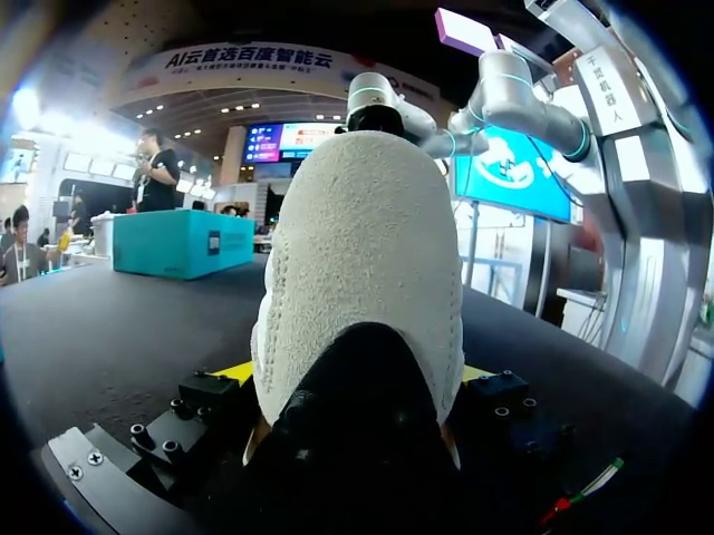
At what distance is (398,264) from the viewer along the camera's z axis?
0.197 feet

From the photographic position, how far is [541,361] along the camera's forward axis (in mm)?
172

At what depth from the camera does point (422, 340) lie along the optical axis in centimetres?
6.0

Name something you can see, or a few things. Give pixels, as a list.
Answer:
- hanging banner (240, 61)

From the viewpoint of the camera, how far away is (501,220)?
3194mm

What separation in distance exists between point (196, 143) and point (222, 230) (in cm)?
785.6

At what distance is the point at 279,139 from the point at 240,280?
7303mm

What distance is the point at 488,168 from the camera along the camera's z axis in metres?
1.320

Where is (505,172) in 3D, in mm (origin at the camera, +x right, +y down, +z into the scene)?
(1060, -707, 1306)

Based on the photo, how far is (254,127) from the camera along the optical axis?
5993 millimetres

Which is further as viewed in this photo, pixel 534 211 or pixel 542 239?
pixel 542 239

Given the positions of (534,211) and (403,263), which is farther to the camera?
(534,211)

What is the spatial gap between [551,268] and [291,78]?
8.075 m

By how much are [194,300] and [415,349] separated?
0.331 meters

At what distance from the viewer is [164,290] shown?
0.297 meters

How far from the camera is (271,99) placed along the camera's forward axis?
552.7 cm

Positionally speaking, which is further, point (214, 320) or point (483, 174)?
point (483, 174)

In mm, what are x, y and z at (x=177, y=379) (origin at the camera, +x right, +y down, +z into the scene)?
(-121, 73, 115)
